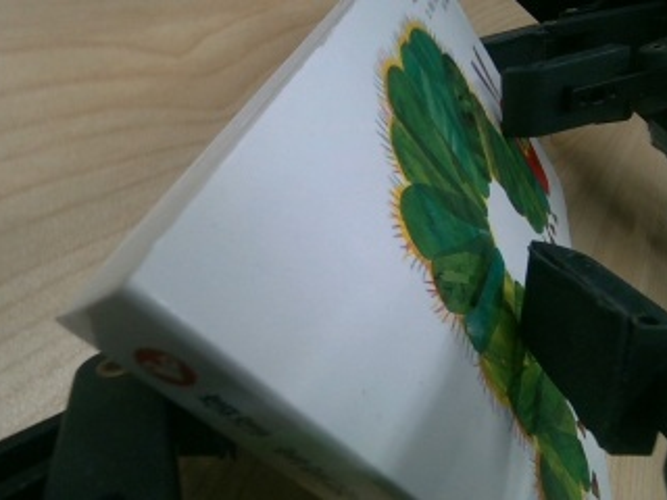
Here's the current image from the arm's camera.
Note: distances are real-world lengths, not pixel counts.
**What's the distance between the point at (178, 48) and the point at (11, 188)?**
I get 78 millimeters.

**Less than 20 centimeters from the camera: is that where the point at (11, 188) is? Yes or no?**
Yes

